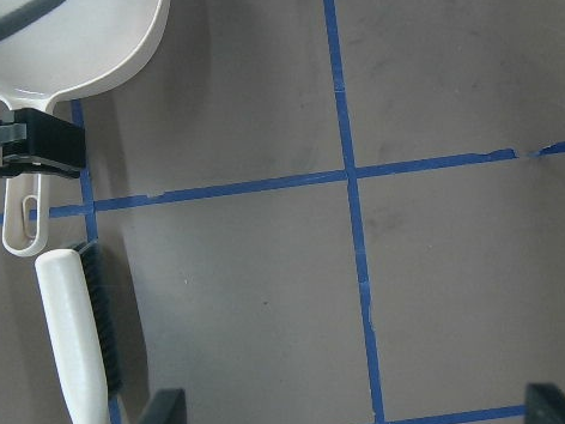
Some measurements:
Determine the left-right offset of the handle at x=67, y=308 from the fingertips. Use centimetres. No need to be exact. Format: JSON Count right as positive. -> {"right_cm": -22}
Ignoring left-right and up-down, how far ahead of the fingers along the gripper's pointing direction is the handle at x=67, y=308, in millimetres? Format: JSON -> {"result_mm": 297}
